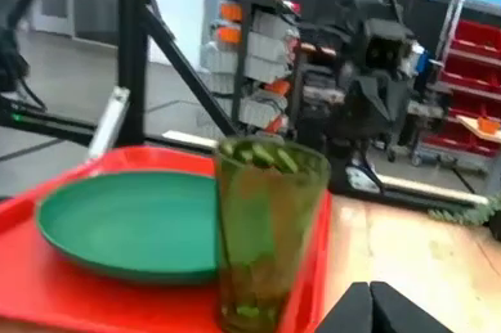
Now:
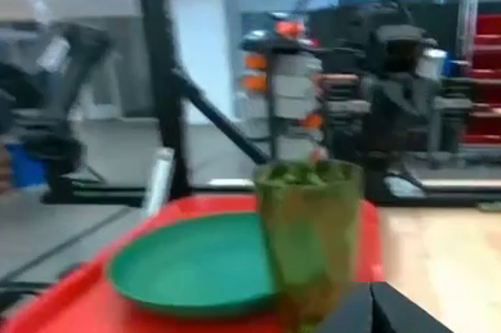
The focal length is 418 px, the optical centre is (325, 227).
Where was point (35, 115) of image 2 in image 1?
out of view
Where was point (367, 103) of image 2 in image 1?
[342, 94]
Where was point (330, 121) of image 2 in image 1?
[302, 101]
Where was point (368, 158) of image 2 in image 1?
[333, 145]
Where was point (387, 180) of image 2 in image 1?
[347, 170]
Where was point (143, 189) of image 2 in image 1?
[89, 127]
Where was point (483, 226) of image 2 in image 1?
[428, 233]
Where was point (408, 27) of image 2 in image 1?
[396, 26]
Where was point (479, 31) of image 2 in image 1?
[458, 36]
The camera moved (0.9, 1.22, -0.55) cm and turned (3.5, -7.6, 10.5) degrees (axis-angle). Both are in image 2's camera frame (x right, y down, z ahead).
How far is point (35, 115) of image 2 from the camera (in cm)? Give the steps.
Same point in image 1: out of view, so can't triangulate
Depth by eye ~ 72.3 cm
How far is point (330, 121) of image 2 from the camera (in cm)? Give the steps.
Same point in image 1: (302, 101)
Lens distortion: small
With the camera's turn undone = (302, 101) rotated by (-3.5, 7.6, -10.5) degrees = (337, 130)
Disparity in y = 130 - 121 = 9 px, too small to triangulate
Depth by eye ~ 50.2 cm
